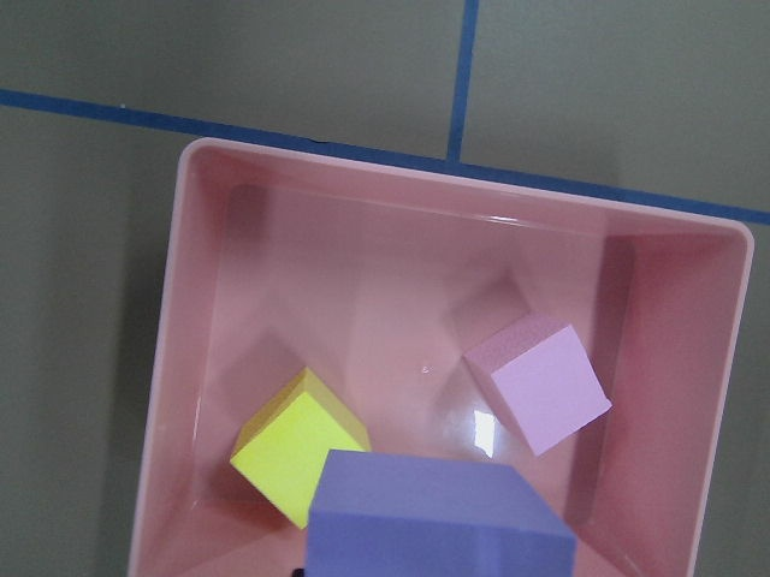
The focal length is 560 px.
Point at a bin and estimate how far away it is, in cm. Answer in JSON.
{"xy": [182, 362], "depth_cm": 32.3}
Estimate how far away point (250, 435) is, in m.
0.347
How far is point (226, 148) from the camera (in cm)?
28.2
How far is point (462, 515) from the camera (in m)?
0.131
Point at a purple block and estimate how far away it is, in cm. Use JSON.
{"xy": [436, 521], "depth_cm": 12.8}
